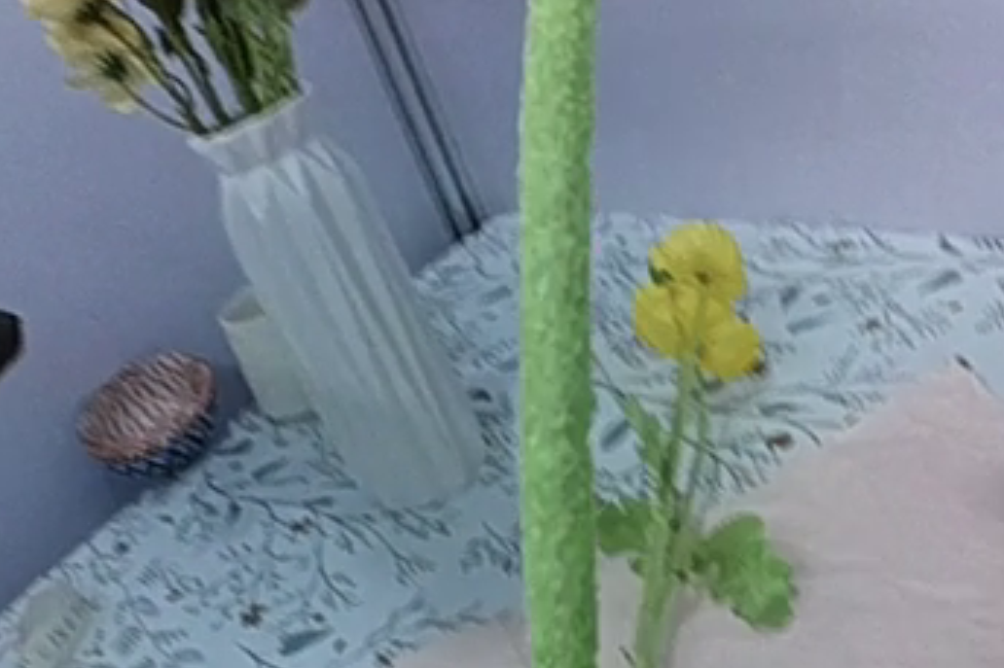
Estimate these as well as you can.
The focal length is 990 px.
Q1. Would a person carrying the white vase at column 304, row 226 over to the yellow flower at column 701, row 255 have to move it toward the right or the left side of the photo?
a. right
b. left
A1. a. right

Q2. Is the measured width of the white vase above 40 millimeters?
a. Yes
b. No
A2. a. Yes

